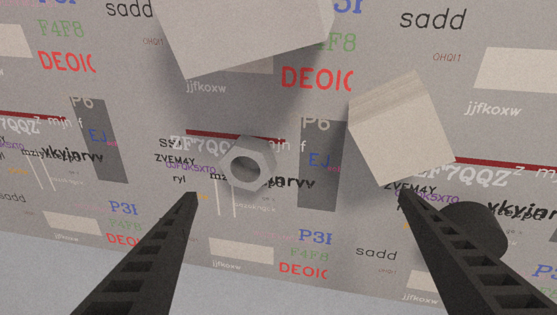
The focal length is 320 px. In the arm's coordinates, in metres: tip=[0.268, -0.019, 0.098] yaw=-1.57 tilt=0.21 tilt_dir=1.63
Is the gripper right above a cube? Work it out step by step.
Cube: at (399, 130)
Going straight down, the gripper lands at: (314, 130)
Gap right in the image ≈ 0.044 m
Gap up in the image ≈ 0.023 m
Image right, in the arm's axes = (cos(yaw), sin(yaw)) = (cos(-1.57), sin(-1.57)) = (0.001, -1.000)
Image up, in the arm's axes = (-sin(yaw), cos(yaw)) = (1.000, 0.001)
Move = gap right × image right + gap up × image up = 0.044 × (0.001, -1.000) + 0.023 × (1.000, 0.001) = (0.023, -0.044) m
New position = tip + move = (0.268, -0.019) + (0.023, -0.044) = (0.291, -0.063) m
Distance to move = √(0.023² + (-0.044)²) = 0.050 m
Lined up (within 0.02 m)? 0.050 ≥ 0.02, so no
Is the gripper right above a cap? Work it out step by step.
Cap: at (478, 225)
Going straight down, the gripper lands at: (314, 130)
Gap right in the image ≈ 0.103 m
Gap up in the image ≈ -0.044 m
Image right, in the arm's axes = (cos(yaw), sin(yaw)) = (cos(-1.57), sin(-1.57)) = (0.001, -1.000)
Image up, in the arm's axes = (-sin(yaw), cos(yaw)) = (1.000, 0.001)
Move = gap right × image right + gap up × image up = 0.103 × (0.001, -1.000) + (-0.044) × (1.000, 0.001) = (-0.044, -0.103) m
New position = tip + move = (0.268, -0.019) + (-0.044, -0.103) = (0.224, -0.122) m
Distance to move = √((-0.044)² + (-0.103)²) = 0.112 m
Lined up (within 0.02 m)? 0.112 ≥ 0.02, so no
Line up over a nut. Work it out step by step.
Nut: at (245, 173)
Going straight down, the gripper lands at: (314, 130)
Gap right in the image ≈ -0.046 m
Gap up in the image ≈ -0.034 m
Image right, in the arm's axes = (cos(yaw), sin(yaw)) = (cos(-1.57), sin(-1.57)) = (0.001, -1.000)
Image up, in the arm's axes = (-sin(yaw), cos(yaw)) = (1.000, 0.001)
Move = gap right × image right + gap up × image up = -0.046 × (0.001, -1.000) + (-0.034) × (1.000, 0.001) = (-0.034, 0.046) m
New position = tip + move = (0.268, -0.019) + (-0.034, 0.046) = (0.234, 0.027) m
Distance to move = √((-0.034)² + 0.046²) = 0.057 m
Lined up to begin with (within 0.02 m)? 0.057 ≥ 0.02, so no
